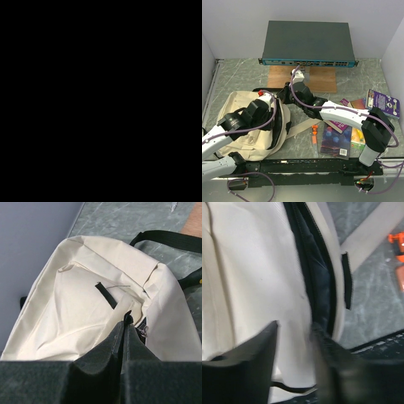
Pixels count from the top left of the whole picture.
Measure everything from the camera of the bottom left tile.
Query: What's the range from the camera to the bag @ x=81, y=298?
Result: 0.359 meters.
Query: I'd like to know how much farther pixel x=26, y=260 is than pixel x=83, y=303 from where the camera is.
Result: 0.230 meters.
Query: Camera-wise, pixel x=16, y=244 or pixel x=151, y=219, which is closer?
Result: Pixel x=151, y=219.
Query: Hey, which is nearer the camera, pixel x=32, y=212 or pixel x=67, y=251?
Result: Pixel x=67, y=251.
